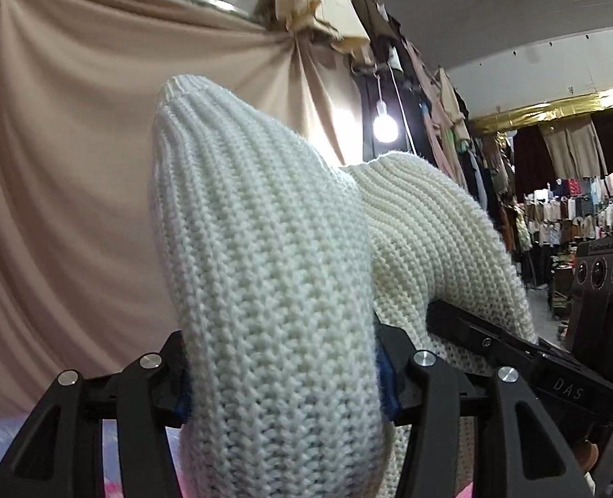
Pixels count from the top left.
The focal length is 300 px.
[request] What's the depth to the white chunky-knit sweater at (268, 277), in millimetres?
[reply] About 83 mm.
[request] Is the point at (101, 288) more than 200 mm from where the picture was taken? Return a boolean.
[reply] True
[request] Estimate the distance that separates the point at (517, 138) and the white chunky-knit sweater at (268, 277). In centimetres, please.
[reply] Roughly 289.4 cm in a straight line.
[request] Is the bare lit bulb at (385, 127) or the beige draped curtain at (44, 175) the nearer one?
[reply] That would be the beige draped curtain.
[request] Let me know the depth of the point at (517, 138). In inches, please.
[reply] About 80.5 in from the camera.
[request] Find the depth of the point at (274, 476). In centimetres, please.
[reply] 6.7 cm or so.
